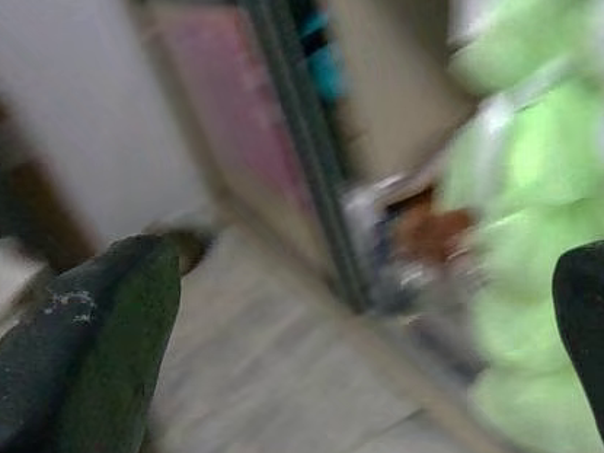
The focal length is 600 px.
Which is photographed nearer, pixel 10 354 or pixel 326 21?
pixel 10 354

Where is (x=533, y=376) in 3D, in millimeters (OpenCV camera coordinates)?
(238, 154, 599)

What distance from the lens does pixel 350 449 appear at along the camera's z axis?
1048 millimetres

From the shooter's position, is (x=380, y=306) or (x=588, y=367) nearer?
(x=588, y=367)

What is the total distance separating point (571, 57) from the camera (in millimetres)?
540

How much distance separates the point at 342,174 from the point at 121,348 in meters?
0.909

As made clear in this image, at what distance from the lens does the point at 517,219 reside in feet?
1.846

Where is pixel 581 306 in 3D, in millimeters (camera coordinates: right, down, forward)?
(43, 12, 90)

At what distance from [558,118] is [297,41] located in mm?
449

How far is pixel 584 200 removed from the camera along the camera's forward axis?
519mm

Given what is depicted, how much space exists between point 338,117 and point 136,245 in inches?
34.09

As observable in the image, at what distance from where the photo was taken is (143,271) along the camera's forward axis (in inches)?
3.31

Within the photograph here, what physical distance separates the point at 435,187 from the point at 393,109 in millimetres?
153

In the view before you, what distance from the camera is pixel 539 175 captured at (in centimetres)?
55.0

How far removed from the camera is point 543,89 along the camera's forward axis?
1.834 ft

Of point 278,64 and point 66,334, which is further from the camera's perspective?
point 278,64

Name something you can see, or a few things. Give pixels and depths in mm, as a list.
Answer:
- green clothes (539,217): 549 mm

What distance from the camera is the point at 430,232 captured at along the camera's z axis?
0.809 metres
